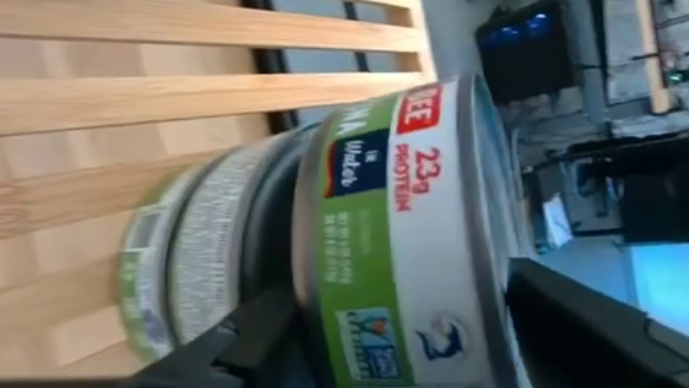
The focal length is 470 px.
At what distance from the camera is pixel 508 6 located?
297.6cm

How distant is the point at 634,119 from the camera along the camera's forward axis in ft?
8.399

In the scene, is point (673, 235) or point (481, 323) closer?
point (481, 323)

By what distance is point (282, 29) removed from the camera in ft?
0.677

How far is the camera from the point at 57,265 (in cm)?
14.1

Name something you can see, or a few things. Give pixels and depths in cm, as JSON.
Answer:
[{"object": "top tin", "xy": [403, 265], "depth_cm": 8.5}]

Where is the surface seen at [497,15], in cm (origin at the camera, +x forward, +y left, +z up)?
(286.5, -93.1, 108.8)

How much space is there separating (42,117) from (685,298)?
15.850 ft

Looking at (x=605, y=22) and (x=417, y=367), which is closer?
(x=417, y=367)

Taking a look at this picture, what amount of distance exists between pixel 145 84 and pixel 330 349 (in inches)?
4.48

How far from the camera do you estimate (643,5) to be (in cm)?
239.8

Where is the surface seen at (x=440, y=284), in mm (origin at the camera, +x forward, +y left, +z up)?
(83, -17, -16)

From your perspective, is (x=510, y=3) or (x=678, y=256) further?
(x=678, y=256)

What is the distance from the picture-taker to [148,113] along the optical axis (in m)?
0.158

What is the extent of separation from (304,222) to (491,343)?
0.140ft

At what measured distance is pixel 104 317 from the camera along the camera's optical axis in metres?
0.148

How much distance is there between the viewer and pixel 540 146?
10.119 feet

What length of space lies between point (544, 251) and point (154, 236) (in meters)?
3.016
